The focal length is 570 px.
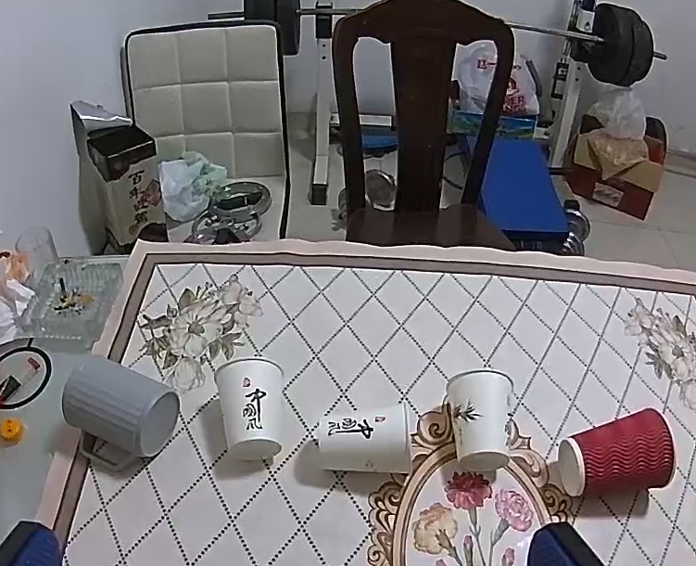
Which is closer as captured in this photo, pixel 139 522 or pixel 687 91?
pixel 139 522

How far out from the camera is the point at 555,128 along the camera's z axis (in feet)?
7.383

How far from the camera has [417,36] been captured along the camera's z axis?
120.6 cm

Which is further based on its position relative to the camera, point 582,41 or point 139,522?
point 582,41

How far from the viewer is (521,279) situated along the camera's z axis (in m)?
0.782

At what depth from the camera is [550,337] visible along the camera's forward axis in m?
0.706

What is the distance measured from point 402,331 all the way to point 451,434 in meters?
0.154

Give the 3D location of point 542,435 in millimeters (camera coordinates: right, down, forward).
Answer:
(221, 164, 597)

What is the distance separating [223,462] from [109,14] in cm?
117.5

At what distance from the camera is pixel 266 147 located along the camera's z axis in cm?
146.4

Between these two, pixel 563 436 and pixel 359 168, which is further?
pixel 359 168

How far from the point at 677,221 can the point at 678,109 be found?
24.52 inches

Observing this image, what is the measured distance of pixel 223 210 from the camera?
1372mm

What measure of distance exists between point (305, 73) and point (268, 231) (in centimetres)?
123.7

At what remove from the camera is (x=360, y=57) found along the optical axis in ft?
7.449

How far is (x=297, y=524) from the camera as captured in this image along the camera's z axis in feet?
1.684

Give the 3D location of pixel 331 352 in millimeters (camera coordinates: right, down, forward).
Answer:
(-20, 82, 674)
